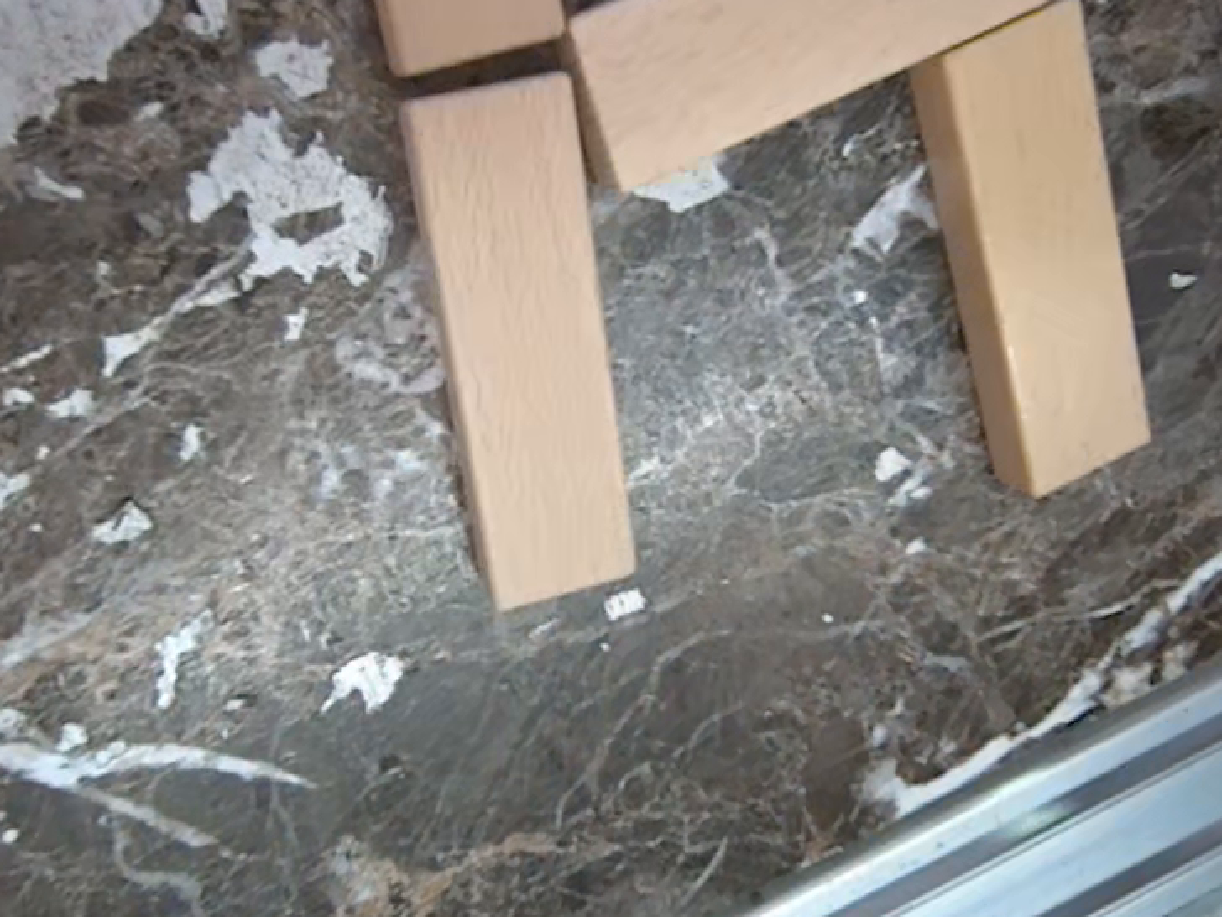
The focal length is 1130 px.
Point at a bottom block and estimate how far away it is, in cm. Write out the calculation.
Position in the image: (489, 140)
Edges: (485, 88), (563, 592)
Apparent span = sqrt((563 - 485)^2 + (592 - 88)^2) = 510 px
True span ≈ 8.7 cm
Depth = focal length * true span / apparent span = 1130 * 8.7 / 510 = 19.3 cm
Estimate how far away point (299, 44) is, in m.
0.194
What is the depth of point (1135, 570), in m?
0.265
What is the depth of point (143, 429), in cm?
20.5
